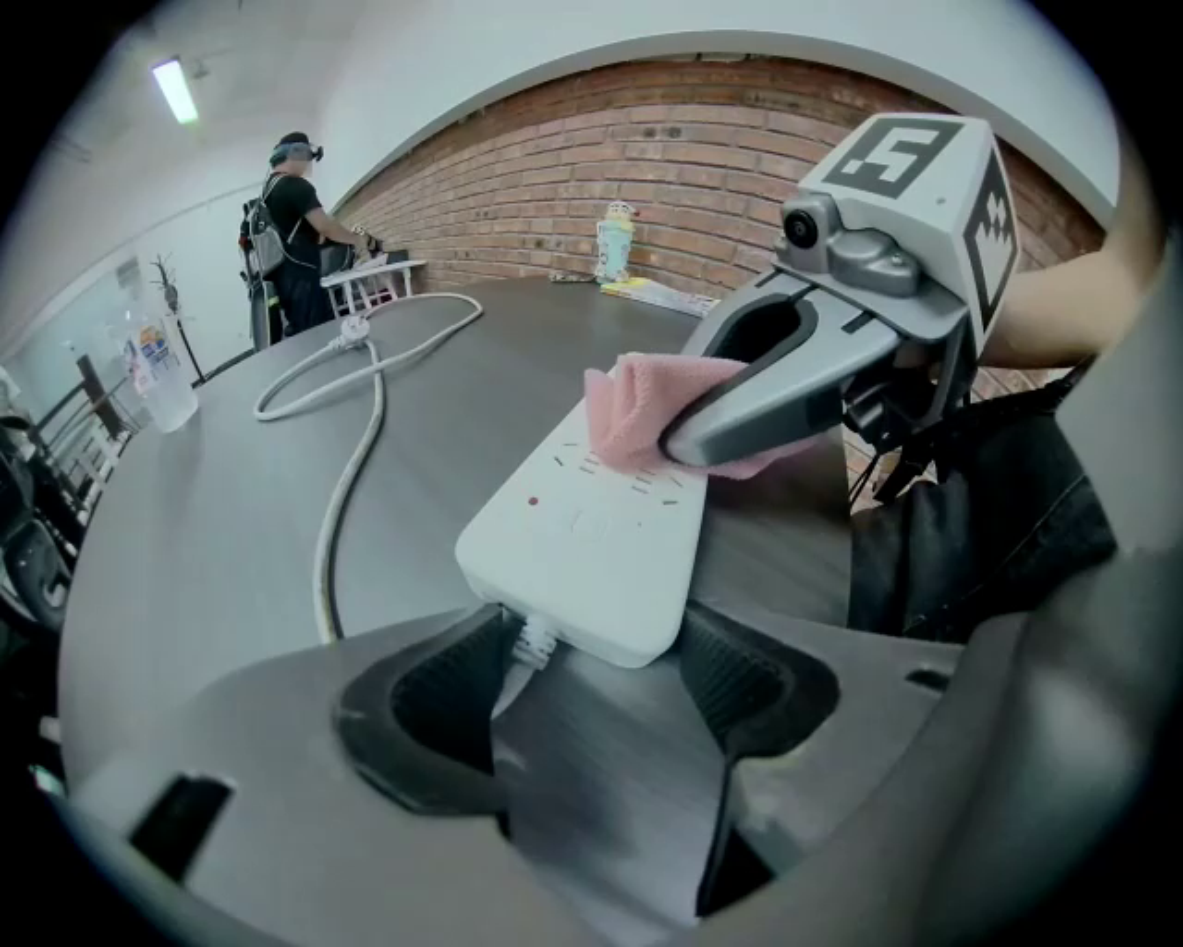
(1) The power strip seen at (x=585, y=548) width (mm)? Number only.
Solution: 83
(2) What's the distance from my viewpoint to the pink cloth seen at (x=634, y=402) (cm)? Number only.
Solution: 10.4
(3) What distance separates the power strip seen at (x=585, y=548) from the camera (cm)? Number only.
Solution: 9.8
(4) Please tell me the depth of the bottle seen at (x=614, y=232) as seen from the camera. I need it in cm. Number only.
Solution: 58.3
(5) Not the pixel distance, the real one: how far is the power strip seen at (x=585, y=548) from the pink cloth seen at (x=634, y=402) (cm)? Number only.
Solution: 5.8
